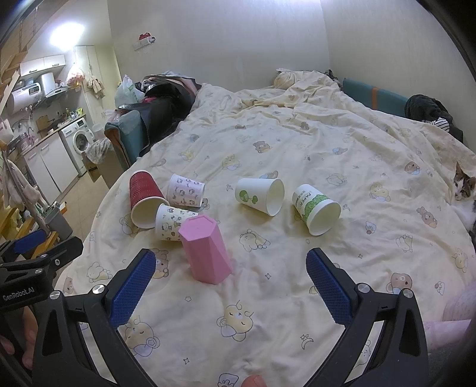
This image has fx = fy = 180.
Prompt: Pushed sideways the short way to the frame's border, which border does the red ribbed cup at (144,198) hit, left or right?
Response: Left.

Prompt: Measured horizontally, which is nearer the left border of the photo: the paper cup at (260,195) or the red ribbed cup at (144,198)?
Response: The red ribbed cup.

